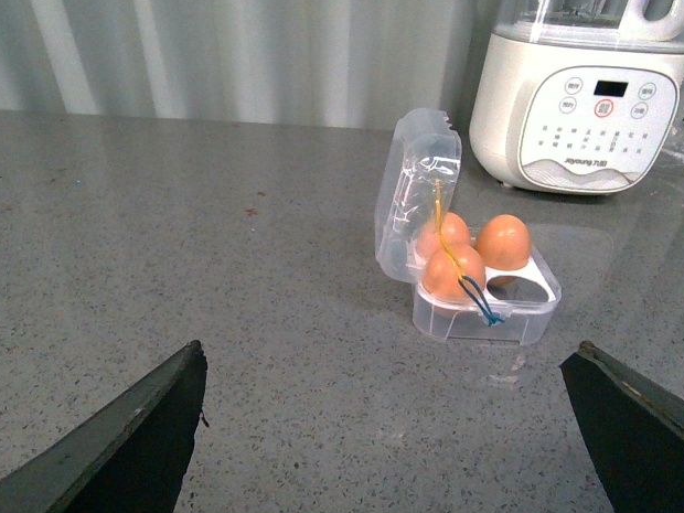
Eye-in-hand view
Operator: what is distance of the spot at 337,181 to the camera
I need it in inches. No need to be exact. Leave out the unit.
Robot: 22
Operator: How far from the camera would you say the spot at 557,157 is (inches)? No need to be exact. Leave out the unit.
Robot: 19
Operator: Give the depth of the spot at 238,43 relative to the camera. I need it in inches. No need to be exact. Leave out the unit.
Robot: 28
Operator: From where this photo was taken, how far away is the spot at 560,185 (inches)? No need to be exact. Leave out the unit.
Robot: 20
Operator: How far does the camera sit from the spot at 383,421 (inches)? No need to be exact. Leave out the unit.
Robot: 10
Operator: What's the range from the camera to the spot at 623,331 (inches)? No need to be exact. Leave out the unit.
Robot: 13
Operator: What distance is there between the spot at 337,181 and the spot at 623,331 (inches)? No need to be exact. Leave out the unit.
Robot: 14
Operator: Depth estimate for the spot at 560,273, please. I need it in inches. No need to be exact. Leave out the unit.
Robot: 16
